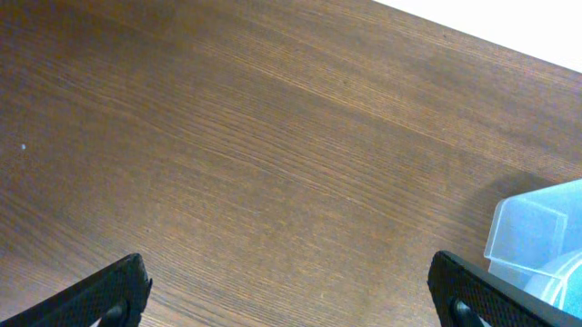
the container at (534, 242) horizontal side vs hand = right
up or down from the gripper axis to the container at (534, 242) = down
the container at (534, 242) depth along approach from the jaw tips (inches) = 6.6
